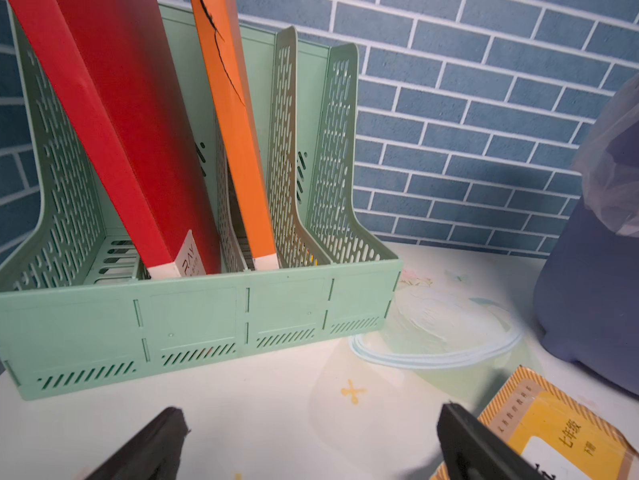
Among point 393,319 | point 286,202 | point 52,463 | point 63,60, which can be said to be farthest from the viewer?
point 286,202

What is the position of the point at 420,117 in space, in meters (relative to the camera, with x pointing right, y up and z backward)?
(0.163, 0.185, -0.447)

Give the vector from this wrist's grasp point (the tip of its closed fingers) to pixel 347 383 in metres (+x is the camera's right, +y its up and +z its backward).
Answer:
(0.027, -0.069, -0.148)

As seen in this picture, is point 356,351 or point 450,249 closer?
point 356,351

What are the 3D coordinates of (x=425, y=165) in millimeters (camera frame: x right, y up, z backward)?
(188, 124, -488)

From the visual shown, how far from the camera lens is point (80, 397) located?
0.630 feet

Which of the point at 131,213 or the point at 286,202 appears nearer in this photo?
the point at 131,213

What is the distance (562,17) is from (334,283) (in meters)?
0.510

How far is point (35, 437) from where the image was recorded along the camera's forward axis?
0.546ft

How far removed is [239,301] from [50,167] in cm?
21.7

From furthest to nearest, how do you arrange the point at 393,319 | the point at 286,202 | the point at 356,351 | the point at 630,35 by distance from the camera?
the point at 630,35
the point at 286,202
the point at 393,319
the point at 356,351

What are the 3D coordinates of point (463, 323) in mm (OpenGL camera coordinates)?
(185, -100, -344)

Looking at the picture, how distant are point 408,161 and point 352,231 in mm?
203

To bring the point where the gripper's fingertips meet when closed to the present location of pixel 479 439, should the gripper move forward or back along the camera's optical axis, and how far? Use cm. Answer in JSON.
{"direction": "back", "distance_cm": 2.2}

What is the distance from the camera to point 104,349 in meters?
0.194

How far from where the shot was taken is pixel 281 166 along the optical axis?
37.8 centimetres

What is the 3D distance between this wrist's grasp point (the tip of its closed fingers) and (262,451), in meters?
0.129

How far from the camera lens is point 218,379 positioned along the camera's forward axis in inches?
8.88

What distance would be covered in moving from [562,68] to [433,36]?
9.15 inches

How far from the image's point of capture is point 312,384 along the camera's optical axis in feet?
0.772

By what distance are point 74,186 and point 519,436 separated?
48.4 centimetres

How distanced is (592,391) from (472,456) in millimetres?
338

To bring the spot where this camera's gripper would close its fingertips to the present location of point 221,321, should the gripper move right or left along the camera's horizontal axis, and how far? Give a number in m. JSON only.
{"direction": "left", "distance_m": 0.082}

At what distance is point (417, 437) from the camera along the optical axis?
211mm

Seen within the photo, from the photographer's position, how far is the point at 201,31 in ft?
0.514

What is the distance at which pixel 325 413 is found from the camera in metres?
0.214

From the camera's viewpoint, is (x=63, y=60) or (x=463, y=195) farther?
(x=463, y=195)
